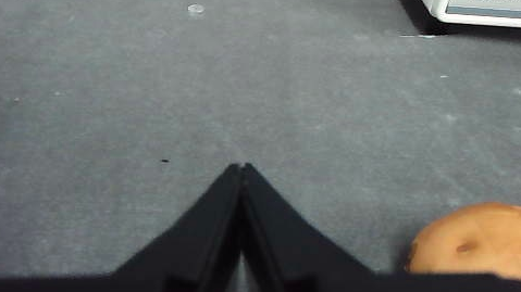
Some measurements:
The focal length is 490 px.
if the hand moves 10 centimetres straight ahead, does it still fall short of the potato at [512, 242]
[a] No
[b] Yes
[a] No

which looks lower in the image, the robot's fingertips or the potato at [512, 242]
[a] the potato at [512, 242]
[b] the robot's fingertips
[a] the potato at [512, 242]

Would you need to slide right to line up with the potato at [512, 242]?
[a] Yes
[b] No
[a] Yes

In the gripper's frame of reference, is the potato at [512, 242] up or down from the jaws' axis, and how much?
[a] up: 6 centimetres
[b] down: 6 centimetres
[b] down: 6 centimetres

